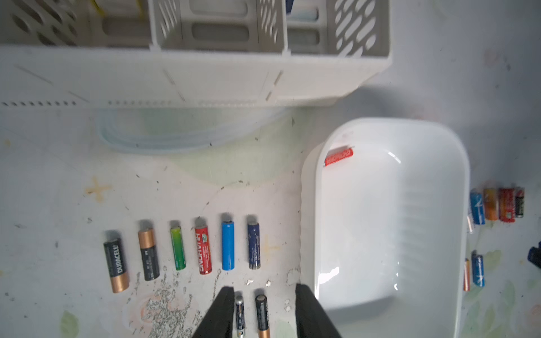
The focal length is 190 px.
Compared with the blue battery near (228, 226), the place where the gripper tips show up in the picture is lower.
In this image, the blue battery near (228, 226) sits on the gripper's left.
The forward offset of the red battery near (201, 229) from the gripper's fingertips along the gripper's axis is 9.1 centimetres.
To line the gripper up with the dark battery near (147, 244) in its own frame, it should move 11.8 centimetres to the left and 5.3 centimetres down.
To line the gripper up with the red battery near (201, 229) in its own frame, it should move 6.6 centimetres to the left and 4.5 centimetres down.
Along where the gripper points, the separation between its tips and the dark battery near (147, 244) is 7.9 centimetres.
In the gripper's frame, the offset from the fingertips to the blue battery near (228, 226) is 3.9 centimetres to the left, 4.5 centimetres down and 9.7 centimetres forward.
